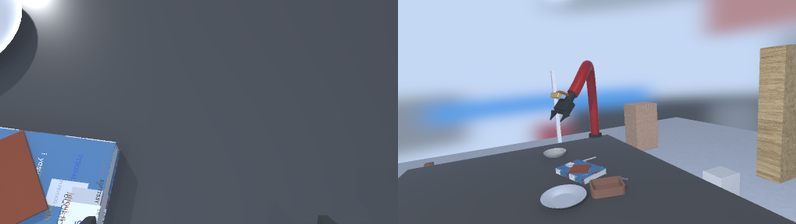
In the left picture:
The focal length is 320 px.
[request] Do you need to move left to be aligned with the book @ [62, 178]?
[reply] Yes
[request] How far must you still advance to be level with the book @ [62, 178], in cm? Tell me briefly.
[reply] To be level with the book @ [62, 178], the gripper must still advance 16.1 centimeters.
